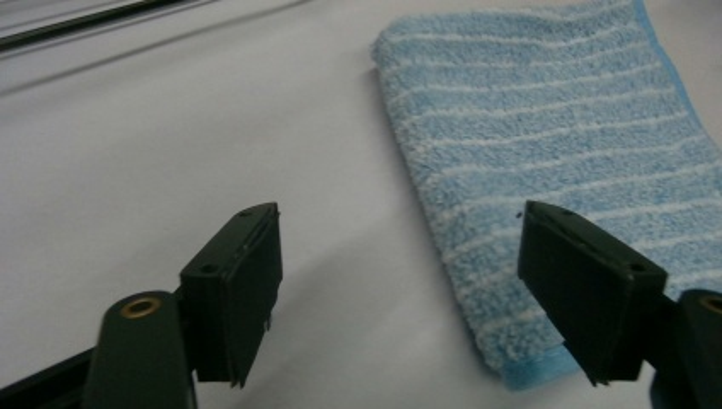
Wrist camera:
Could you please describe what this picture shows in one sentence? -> A fluffy light blue cloth with white stripes lies on a plain white surface, with the two dark fingers of a gripper in the foreground.
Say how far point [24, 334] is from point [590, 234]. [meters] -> 0.156 m
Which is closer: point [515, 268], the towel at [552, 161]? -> point [515, 268]
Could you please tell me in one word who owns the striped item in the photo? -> Unknown
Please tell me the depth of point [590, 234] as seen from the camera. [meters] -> 0.079 m
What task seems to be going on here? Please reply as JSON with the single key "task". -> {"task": "handling or folding a towel"}
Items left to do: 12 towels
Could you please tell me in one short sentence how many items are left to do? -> There are 12 towels left to do.
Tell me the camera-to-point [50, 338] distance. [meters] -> 0.110 m
